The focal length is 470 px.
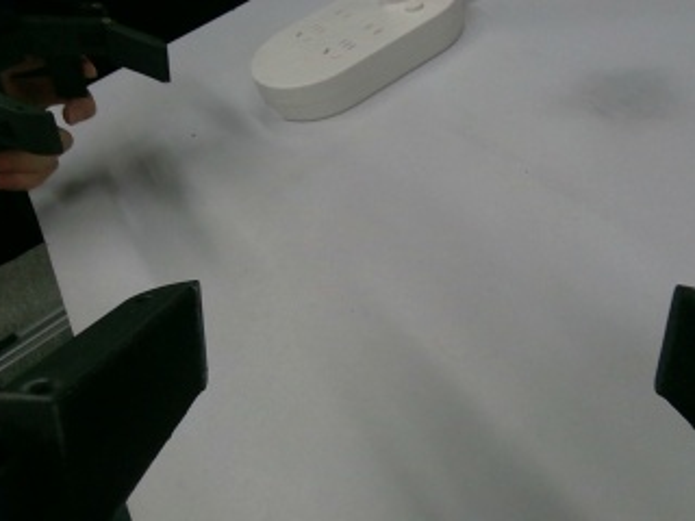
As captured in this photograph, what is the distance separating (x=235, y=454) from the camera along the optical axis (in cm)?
21.5

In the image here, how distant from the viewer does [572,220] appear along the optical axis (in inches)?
9.24

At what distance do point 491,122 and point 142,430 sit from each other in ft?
0.917

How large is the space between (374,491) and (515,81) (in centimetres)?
27.1

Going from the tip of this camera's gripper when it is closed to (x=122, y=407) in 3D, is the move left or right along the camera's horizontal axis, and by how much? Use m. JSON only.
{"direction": "left", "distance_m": 0.049}

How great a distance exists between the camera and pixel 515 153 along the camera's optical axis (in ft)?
0.900

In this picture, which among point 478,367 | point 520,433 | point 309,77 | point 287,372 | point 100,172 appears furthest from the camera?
point 100,172

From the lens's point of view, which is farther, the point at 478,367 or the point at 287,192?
the point at 287,192

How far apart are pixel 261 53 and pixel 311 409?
28.4 cm

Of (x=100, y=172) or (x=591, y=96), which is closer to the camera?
(x=591, y=96)

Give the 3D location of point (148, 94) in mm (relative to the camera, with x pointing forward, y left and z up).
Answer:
(458, 186, 157)

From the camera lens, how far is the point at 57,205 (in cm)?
38.4

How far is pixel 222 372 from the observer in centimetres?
24.4

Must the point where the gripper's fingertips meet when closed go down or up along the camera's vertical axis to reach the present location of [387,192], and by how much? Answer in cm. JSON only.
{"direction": "up", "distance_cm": 4.8}

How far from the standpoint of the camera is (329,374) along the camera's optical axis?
225 mm

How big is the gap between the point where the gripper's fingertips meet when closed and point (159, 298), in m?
0.056

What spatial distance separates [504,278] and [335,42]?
0.231 m

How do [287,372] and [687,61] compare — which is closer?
[287,372]

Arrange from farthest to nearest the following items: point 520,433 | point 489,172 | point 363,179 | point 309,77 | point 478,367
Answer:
point 309,77, point 363,179, point 489,172, point 478,367, point 520,433

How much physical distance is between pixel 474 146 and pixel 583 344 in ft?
0.470

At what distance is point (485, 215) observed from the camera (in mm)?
253

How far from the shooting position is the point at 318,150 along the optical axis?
13.07 inches

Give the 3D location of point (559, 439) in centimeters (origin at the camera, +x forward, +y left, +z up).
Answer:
(17.7, -8.2, -7.0)

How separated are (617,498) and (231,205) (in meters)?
0.267

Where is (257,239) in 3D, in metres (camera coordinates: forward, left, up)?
(0.296, 0.055, 0.013)

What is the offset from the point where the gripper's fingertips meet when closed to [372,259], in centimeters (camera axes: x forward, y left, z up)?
(14.8, 0.3, 0.7)

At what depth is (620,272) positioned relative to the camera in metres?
0.210
